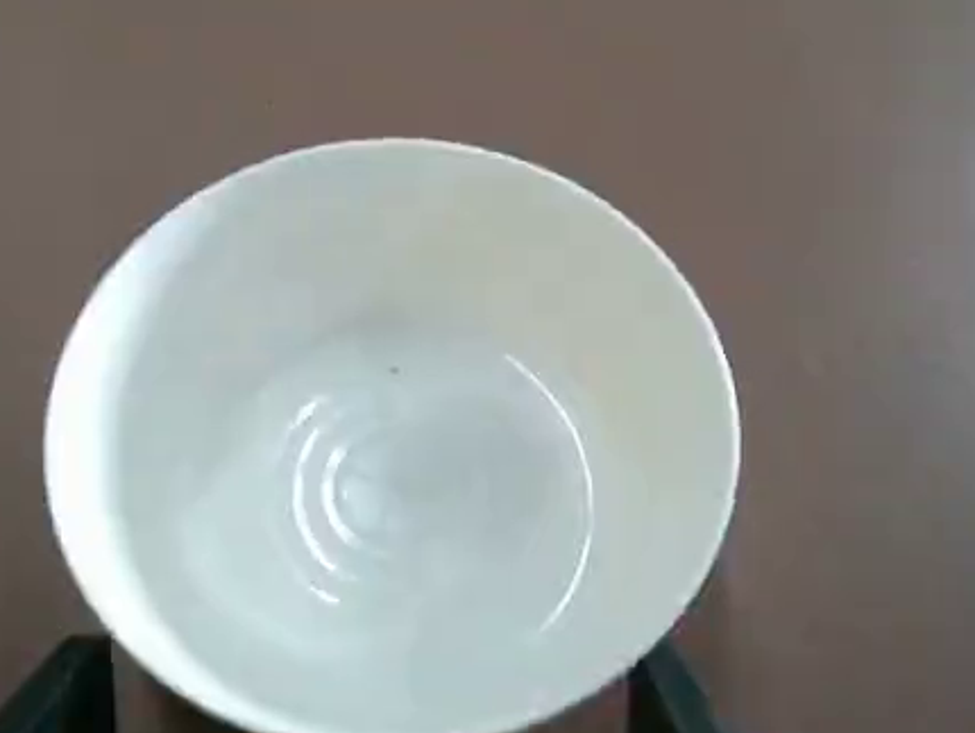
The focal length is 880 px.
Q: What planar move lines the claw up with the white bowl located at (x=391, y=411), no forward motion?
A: 0.1 centimetres right, 3.8 centimetres up
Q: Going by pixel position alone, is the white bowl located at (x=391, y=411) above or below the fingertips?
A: above
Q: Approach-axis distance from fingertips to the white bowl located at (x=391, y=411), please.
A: 2.9 centimetres
